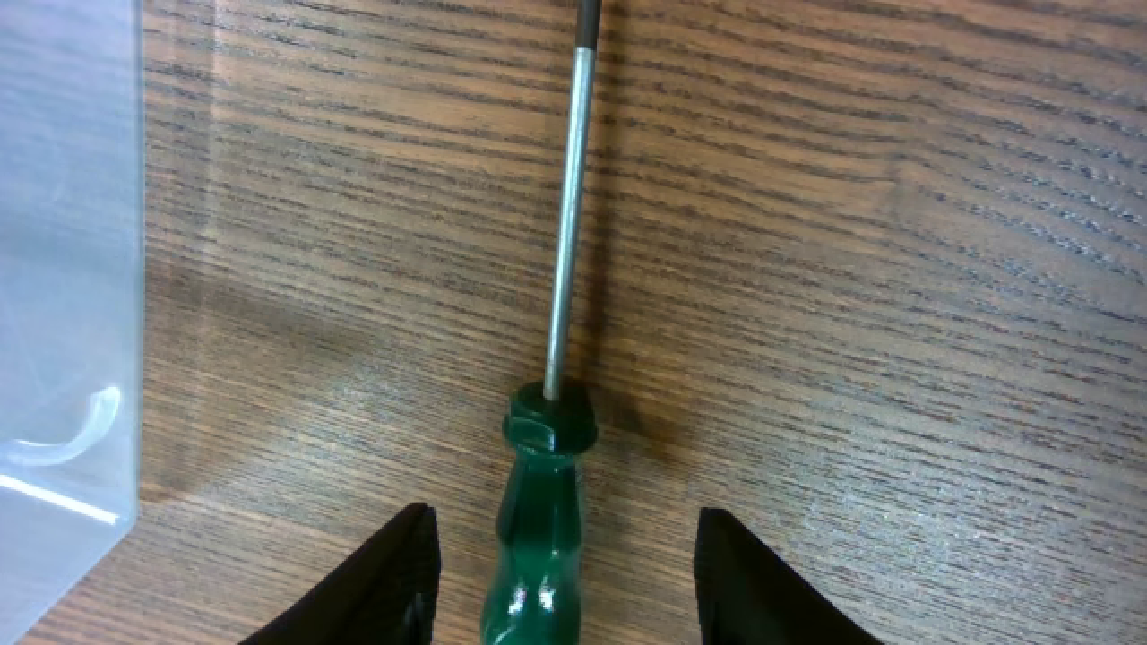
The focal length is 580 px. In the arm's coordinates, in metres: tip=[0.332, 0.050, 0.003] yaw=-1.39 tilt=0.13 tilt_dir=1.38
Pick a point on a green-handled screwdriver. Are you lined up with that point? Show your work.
Green-handled screwdriver: at (543, 520)
Where the gripper would land: (570, 514)
Offset right in the picture ≈ -0.004 m
Offset up in the picture ≈ -0.001 m
Picture right, in the arm's axes = (cos(yaw), sin(yaw)) = (cos(-1.39), sin(-1.39)) = (0.180, -0.984)
Picture up, in the arm's axes = (-sin(yaw), cos(yaw)) = (0.984, 0.180)
Move = offset right · picture right + offset up · picture up = -0.004 · (0.180, -0.984) + (-0.001) · (0.984, 0.180) = (-0.002, 0.004) m
Goal = tip + move = (0.332, 0.050) + (-0.002, 0.004) = (0.330, 0.054) m
Distance to move = √((-0.002)² + 0.004²) = 0.004 m
Lined up (within 0.02 m)? 0.004 < 0.02, so yes
